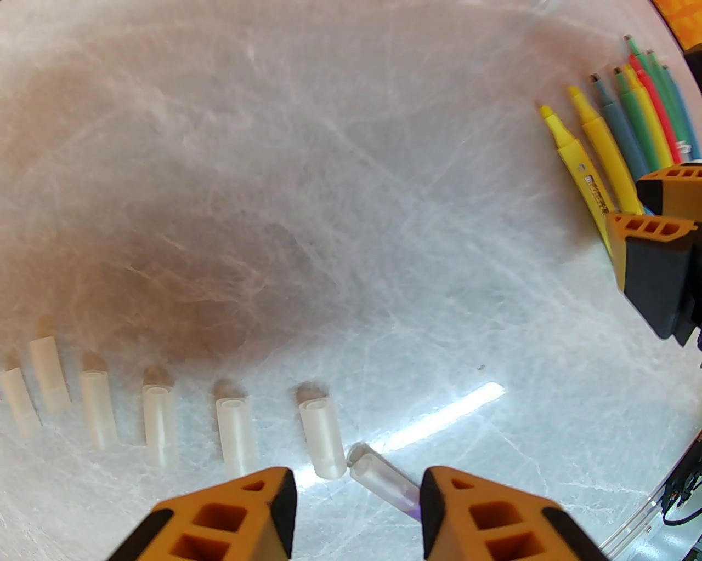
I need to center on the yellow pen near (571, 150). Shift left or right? right
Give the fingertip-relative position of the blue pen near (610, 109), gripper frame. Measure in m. right by 0.197, then up by 0.117, then forward by 0.151
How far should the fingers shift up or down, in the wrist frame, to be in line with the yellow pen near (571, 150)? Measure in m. up by 0.079
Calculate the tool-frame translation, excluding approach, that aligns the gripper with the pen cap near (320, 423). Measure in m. left by 0.006, then down by 0.042
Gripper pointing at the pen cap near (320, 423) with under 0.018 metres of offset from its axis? no
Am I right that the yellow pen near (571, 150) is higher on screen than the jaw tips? yes
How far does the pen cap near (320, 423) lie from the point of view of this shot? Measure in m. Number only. 0.160
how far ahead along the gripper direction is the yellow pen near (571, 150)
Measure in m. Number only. 0.122
